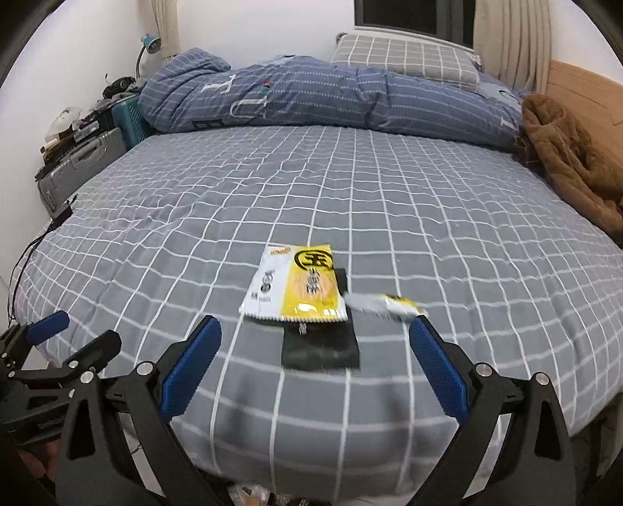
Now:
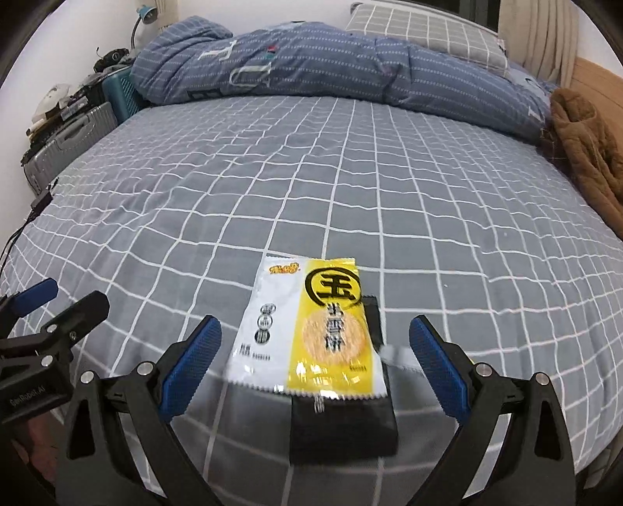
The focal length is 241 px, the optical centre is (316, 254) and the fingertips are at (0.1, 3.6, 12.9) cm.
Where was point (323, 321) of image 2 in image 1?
[305, 277]
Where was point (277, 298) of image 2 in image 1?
[275, 266]
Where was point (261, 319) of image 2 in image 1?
[265, 278]
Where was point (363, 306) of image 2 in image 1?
[334, 271]
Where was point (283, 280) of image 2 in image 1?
[280, 256]
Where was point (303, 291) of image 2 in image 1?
[292, 262]
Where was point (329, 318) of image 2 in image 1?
[309, 276]
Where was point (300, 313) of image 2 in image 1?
[290, 274]
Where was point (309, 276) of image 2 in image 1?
[297, 254]
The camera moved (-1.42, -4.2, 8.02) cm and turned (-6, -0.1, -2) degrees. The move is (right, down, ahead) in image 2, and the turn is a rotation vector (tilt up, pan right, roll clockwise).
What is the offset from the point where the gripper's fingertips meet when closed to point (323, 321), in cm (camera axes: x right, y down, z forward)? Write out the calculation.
In image 1: (305, 277)
Lens distortion: small
Without the rotation = (305, 277) rotated by (6, 0.1, 2) degrees = (305, 251)
Disparity in y = 251 - 321 = -70 px
Pixels from centre = 251 - 254 = -3 px
Depth = (focal length × move down - pixels from centre × move ahead) / disparity = (241 × (-4.2) - (-3) × 8.02) / (-70) = (-1012.2 - (-24.06)) / (-70) = -988.14 / (-70) = 14.1 cm
Right of the camera ≈ 0.4 cm
Down from the camera ≈ 4.1 cm
Offset = (right, down, depth) - fingertips = (0.4, 4.1, 14.1) - (0.1, 3.6, 12.9) = (0.3, 0.5, 1.2) cm
Is that point where the fingertips would close? maybe
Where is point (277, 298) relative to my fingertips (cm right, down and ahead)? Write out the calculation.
In image 1: (275, 266)
Lens distortion: small
Without the rotation = (275, 266) rotated by (6, 0.1, 2) degrees = (275, 239)
Disparity in y = 239 - 298 = -59 px
Pixels from centre = 239 - 254 = -15 px
Depth = (focal length × move down - pixels from centre × move ahead) / disparity = (241 × (-4.2) - (-15) × 8.02) / (-59) = (-1012.2 - (-120.3)) / (-59) = -891.9 / (-59) = 15.1 cm
Right of the camera = (x - centre x) × depth / focal length = (277 - 316) × 15.1 / 241 = -2.4 cm
Down from the camera = (y - centre y) × depth / focal length = (298 - 254) × 15.1 / 241 = 2.8 cm
Offset = (right, down, depth) - fingertips = (-2.4, 2.8, 15.1) - (0.1, 3.6, 12.9) = (-2.5, -0.8, 2.2) cm
Is that point where the fingertips would close? no
